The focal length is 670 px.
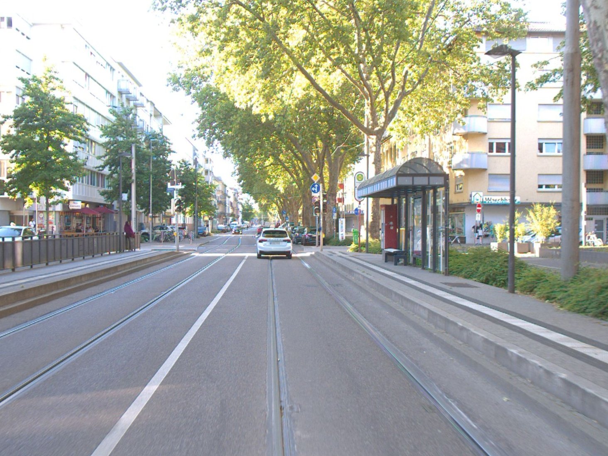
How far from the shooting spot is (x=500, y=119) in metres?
55.1

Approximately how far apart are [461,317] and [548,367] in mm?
2970

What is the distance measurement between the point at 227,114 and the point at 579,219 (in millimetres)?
40858

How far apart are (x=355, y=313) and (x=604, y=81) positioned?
5.60 m

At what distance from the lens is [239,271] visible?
22.5m

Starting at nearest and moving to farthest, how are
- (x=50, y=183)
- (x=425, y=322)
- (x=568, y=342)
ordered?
1. (x=568, y=342)
2. (x=425, y=322)
3. (x=50, y=183)

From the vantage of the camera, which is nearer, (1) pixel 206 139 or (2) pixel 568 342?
(2) pixel 568 342

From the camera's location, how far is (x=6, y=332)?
985cm

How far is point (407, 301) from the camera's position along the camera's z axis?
11855 millimetres

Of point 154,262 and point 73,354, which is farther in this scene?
point 154,262

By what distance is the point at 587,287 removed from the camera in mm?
9674

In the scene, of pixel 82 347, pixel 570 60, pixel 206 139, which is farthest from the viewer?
pixel 206 139

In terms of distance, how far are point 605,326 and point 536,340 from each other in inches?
68.5

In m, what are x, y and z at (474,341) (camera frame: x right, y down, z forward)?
(2.02, 1.28, 8.03)

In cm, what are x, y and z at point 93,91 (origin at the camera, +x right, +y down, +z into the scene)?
(-1935, -1190, 6106)

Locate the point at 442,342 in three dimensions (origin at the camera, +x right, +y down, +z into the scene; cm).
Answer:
(176, 139, 860)

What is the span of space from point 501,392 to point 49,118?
32835mm

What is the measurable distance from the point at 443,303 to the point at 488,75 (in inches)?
1119

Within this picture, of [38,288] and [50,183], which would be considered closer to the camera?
[38,288]

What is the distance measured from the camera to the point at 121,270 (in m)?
21.0

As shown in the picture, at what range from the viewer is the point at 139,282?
18.3 meters

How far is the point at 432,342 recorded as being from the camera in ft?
28.9

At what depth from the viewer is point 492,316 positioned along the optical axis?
350 inches
